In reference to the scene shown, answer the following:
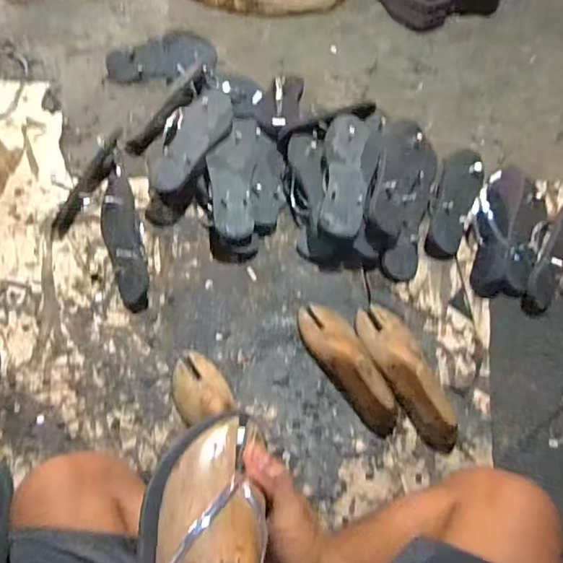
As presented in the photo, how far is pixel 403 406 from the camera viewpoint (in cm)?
81.1

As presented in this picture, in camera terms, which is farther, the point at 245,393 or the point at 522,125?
the point at 522,125

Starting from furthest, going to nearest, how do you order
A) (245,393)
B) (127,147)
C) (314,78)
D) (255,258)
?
(314,78)
(127,147)
(255,258)
(245,393)

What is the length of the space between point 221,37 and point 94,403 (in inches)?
35.00

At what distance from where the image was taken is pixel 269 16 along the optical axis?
1.297 meters

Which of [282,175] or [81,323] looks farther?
[282,175]

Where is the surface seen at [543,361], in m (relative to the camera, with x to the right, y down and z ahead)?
(0.422, 0.129, 0.841)

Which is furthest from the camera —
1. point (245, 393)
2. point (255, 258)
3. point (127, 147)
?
point (127, 147)

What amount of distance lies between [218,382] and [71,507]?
11.76 inches

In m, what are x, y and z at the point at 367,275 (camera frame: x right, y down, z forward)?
(0.153, -0.011, 0.924)

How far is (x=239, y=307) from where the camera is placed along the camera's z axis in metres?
0.899

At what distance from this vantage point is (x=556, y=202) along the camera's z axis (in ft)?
3.246

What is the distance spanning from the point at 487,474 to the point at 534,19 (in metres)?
1.135

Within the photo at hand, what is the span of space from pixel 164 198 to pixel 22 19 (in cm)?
70.0

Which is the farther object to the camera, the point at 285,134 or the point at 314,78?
the point at 314,78

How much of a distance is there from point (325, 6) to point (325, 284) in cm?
77.5

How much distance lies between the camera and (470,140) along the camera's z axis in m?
1.095

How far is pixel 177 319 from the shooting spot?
892 millimetres

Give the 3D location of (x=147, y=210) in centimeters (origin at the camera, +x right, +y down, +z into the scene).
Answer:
(-25.5, -13.5, 99.3)

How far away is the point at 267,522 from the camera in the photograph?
0.403 m

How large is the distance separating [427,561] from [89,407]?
0.530 m

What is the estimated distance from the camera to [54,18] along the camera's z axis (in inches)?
51.02

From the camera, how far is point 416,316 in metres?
0.894
